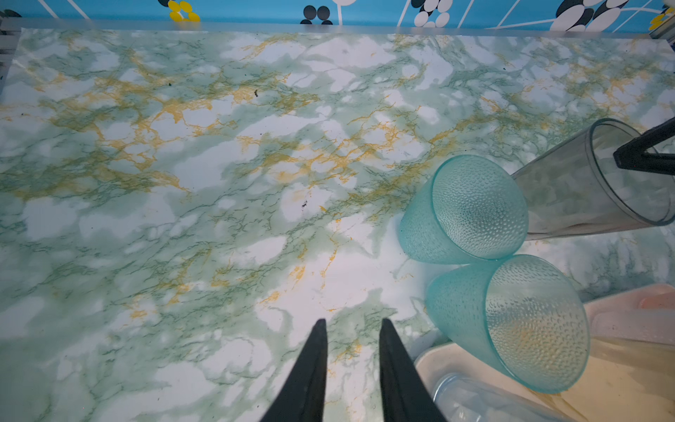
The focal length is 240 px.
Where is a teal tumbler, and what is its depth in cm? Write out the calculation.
Location: (538, 308)
Endpoints: (486, 363), (546, 261)
Apparent span = sqrt((546 - 486)^2 + (363 - 261)^2) = 118 px
Actual span: about 8.0 cm
Depth = focal length * actual span / apparent span = 240 * 8.0 / 118 = 16.3 cm
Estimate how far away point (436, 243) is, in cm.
18.5
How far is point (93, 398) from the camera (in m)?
0.20
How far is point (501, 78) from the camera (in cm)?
38.9
